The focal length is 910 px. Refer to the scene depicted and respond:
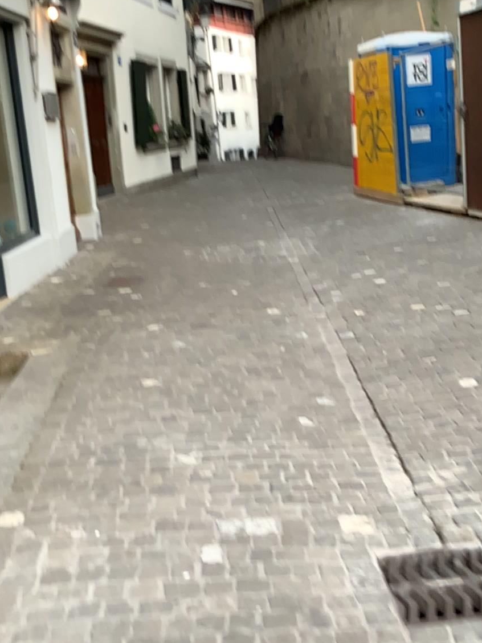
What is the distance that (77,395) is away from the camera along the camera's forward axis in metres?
4.91

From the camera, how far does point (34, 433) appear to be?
436cm

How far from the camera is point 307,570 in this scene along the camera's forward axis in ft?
9.65

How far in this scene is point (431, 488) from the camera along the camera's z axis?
3.56m

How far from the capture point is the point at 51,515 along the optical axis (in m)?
3.41

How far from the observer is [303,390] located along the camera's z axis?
4.82m

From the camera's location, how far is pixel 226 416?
4.47 meters

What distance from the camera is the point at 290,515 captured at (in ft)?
11.1

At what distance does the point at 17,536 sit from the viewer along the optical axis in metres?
3.25
